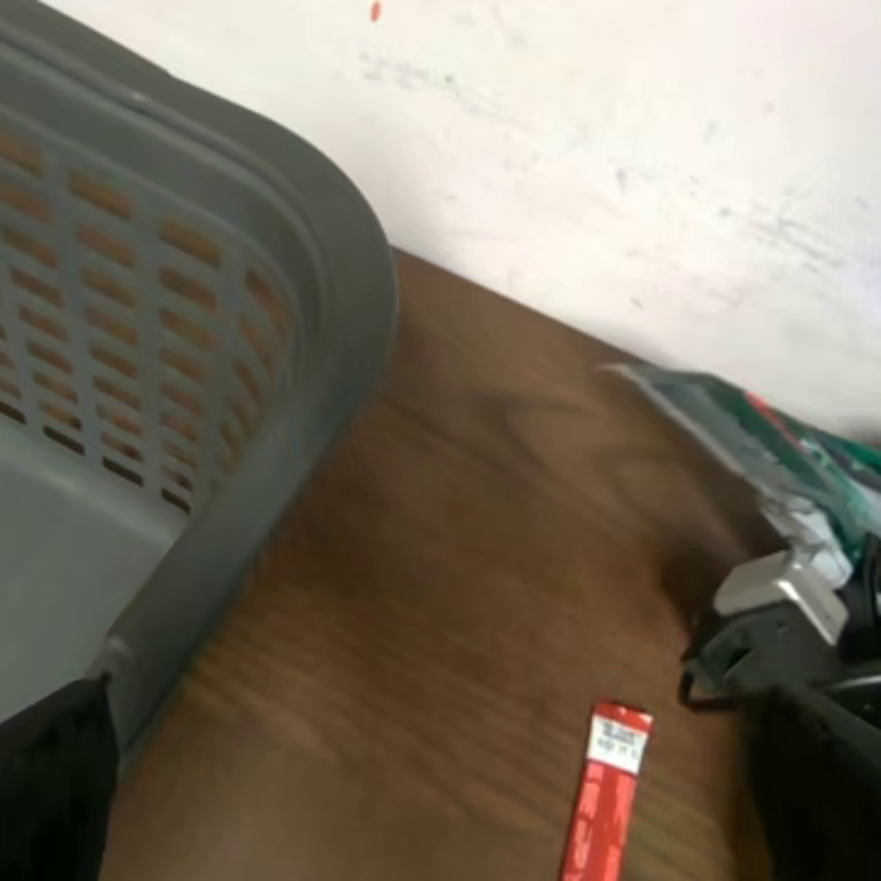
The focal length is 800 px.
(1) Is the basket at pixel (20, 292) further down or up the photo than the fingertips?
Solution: up
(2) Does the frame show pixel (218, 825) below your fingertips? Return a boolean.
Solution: true
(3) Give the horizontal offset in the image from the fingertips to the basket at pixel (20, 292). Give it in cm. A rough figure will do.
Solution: left: 17
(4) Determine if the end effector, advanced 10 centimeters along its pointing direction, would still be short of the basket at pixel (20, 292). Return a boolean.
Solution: true
